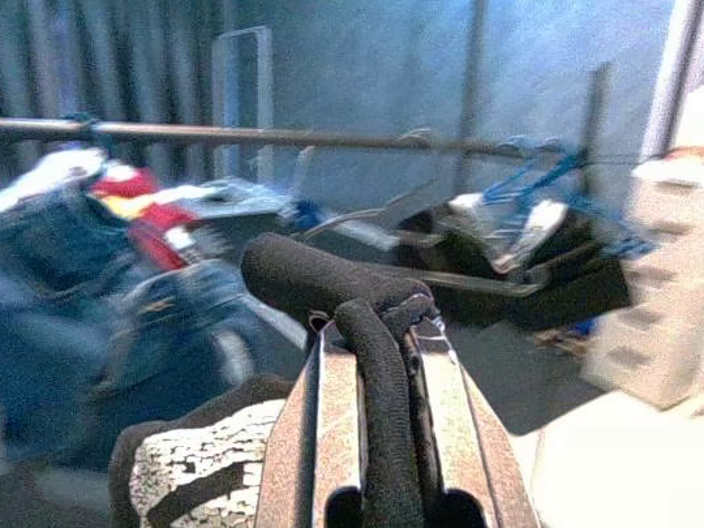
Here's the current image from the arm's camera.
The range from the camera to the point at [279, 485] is 6.9 centimeters.
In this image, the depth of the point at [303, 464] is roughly 6.9 centimeters.
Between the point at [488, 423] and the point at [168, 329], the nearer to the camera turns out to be the point at [488, 423].
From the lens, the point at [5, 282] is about 48.8 centimeters away.
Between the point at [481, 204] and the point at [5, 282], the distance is 64.3 centimeters.
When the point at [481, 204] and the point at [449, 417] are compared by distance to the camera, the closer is the point at [449, 417].
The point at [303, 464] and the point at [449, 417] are 2.2 centimeters apart.
